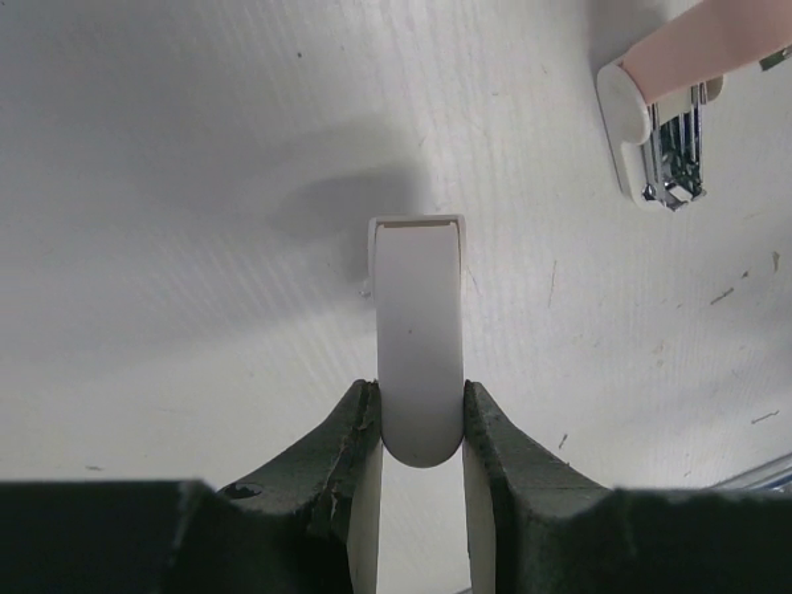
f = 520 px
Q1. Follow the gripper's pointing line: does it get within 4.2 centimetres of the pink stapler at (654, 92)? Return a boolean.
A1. false

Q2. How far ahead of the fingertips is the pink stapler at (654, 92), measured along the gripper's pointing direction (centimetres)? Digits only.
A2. 5.6

